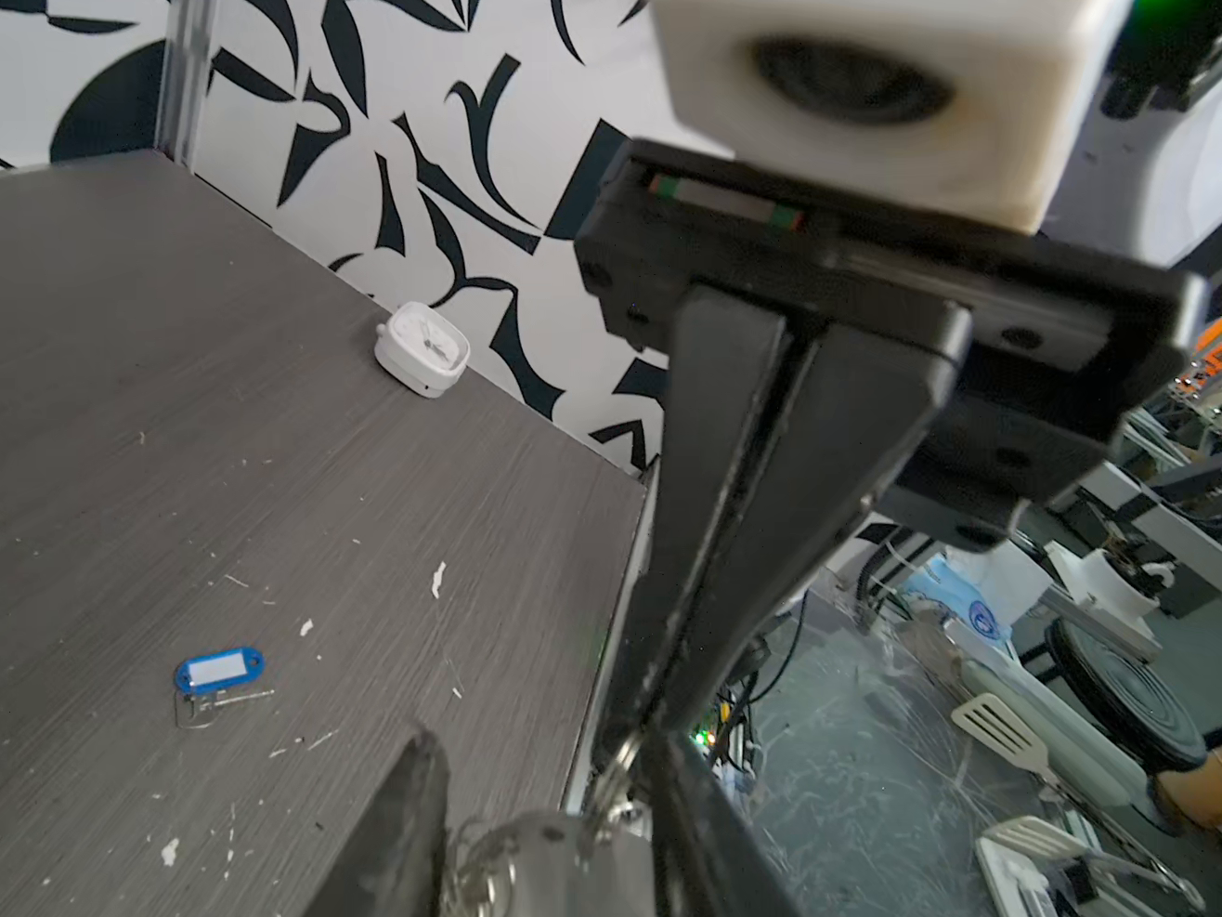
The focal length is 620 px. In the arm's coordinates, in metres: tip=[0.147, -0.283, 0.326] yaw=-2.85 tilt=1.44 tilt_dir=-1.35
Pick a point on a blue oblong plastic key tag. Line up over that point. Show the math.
Blue oblong plastic key tag: pixel (209, 674)
Where the gripper would land: (539, 776)
Error right in the image ≈ -0.077 m
Error up in the image ≈ 0.180 m
Image right, in the arm's axes = (cos(yaw), sin(yaw)) = (cos(-2.85), sin(-2.85)) = (-0.958, -0.287)
Image up, in the arm's axes = (-sin(yaw), cos(yaw)) = (0.287, -0.958)
Move = error right × image right + error up × image up = -0.077 × (-0.958, -0.287) + 0.180 × (0.287, -0.958) = (0.125, -0.150) m
Goal = tip + move = (0.147, -0.283) + (0.125, -0.150) = (0.272, -0.433) m
Distance to move = √(0.125² + (-0.150)²) = 0.195 m
Lined up to begin with (within 0.02 m)? 0.195 ≥ 0.02, so no
